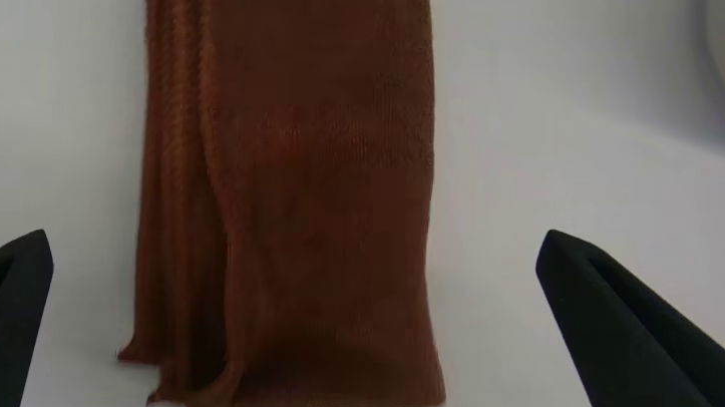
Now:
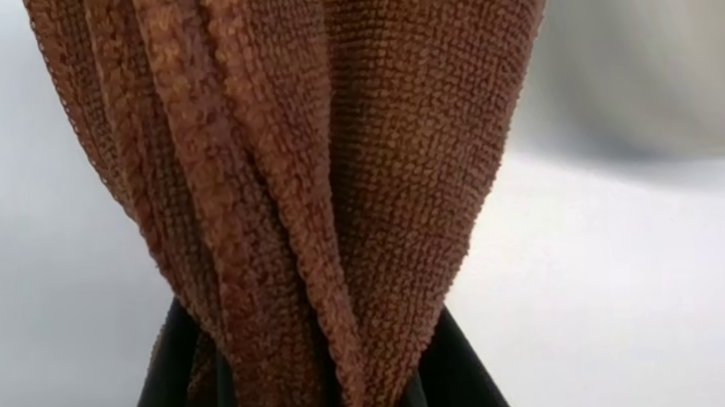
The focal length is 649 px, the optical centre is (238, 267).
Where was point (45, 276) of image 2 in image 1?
hidden
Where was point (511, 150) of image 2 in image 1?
[651, 127]
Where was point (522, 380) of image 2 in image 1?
hidden
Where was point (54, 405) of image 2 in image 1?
hidden
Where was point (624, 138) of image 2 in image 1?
out of view
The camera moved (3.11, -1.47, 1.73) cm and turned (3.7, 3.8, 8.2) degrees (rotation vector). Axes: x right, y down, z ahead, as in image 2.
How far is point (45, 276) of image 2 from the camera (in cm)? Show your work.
In image 1: hidden, so can't triangulate
Estimated depth ≈ 23.0 cm
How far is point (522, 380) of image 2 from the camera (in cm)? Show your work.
In image 1: hidden, so can't triangulate
Estimated depth ≈ 24.5 cm
